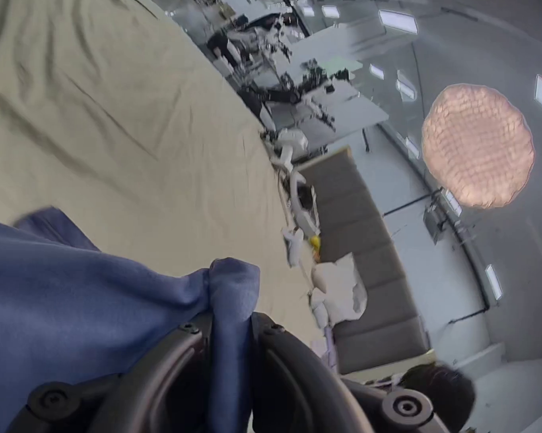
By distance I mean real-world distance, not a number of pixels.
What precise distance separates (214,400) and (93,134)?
0.259 m

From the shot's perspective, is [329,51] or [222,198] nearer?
[222,198]

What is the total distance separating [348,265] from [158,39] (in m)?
0.995

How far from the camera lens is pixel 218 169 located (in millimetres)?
437

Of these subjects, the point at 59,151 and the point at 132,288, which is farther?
the point at 59,151

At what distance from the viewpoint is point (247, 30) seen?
10.047 feet

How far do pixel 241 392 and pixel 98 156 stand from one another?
0.785ft

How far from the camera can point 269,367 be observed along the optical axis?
0.070 m

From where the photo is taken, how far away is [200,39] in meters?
2.805

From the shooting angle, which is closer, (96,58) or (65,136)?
(65,136)

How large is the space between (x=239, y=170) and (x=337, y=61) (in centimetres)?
441.0

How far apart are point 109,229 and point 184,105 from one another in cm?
33.7

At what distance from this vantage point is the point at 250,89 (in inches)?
98.80

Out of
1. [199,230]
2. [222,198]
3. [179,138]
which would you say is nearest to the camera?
[199,230]

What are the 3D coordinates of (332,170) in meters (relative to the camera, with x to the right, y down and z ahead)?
(0.351, -0.259, 1.234)

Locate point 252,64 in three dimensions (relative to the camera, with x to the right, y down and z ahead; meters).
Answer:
(-0.261, -2.983, 3.763)

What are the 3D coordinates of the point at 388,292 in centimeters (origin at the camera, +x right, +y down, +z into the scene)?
(47.5, 29.6, 79.7)

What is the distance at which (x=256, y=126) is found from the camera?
0.979 meters

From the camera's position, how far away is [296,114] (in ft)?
12.317

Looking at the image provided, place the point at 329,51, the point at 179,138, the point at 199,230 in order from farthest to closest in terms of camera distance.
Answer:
the point at 329,51, the point at 179,138, the point at 199,230

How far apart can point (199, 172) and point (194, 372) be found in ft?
1.113

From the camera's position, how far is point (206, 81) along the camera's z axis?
0.608 m

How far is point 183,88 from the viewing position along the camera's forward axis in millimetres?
432
